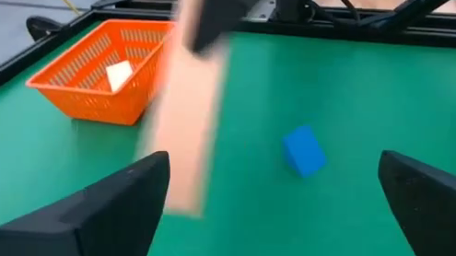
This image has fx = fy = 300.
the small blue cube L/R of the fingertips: right
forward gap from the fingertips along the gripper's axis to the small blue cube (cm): 14
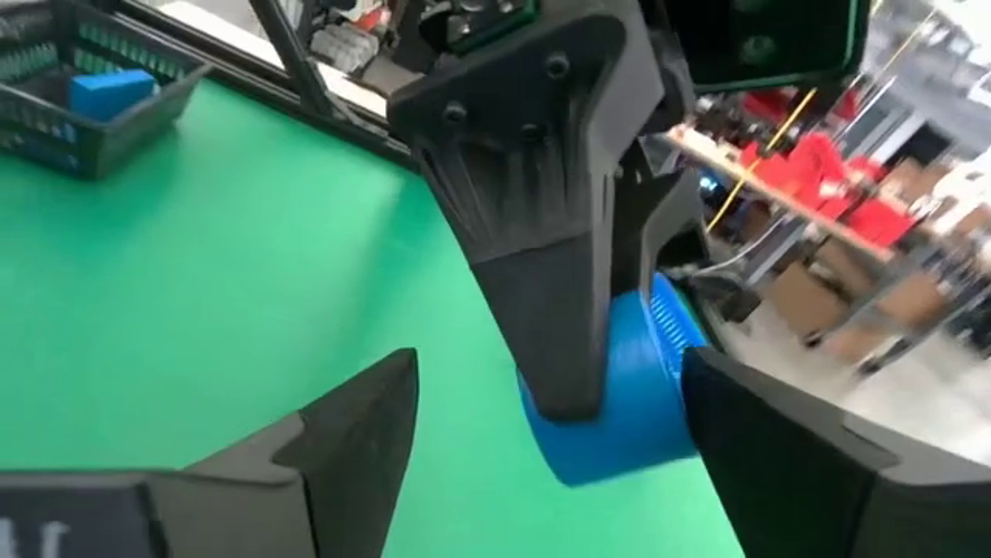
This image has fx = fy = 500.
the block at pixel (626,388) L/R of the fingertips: right
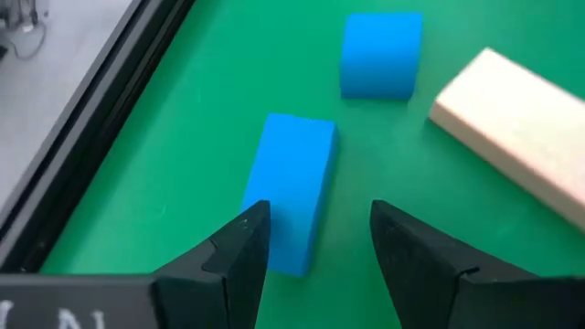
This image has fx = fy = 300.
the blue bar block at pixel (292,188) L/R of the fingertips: left
